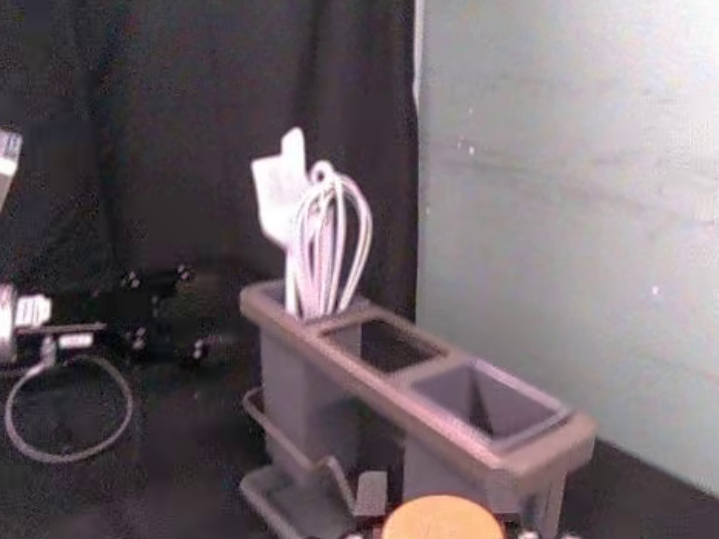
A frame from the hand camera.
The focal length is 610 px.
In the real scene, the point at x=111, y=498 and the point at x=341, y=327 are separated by 23.6 cm, point to point.
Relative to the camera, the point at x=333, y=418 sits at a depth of 38.7 cm.
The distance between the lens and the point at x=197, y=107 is 90.8 cm.
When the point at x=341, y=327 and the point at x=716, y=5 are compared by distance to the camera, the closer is the point at x=341, y=327.
